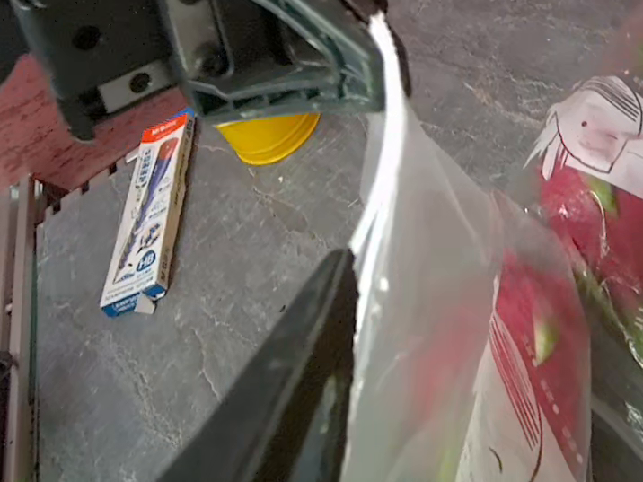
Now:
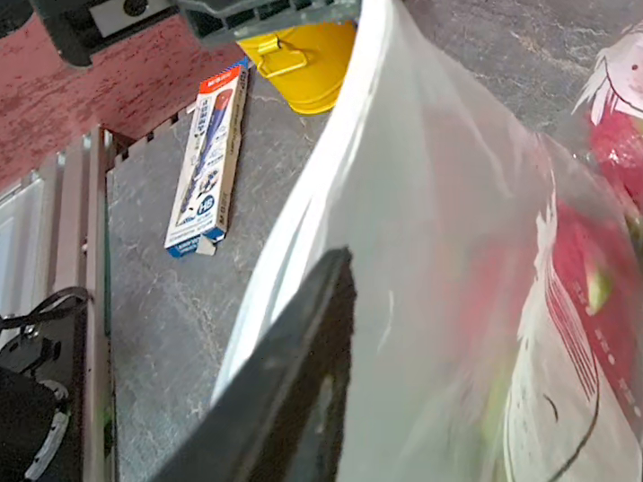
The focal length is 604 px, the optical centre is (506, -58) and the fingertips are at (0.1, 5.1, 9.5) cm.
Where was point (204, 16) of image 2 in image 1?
[210, 96]
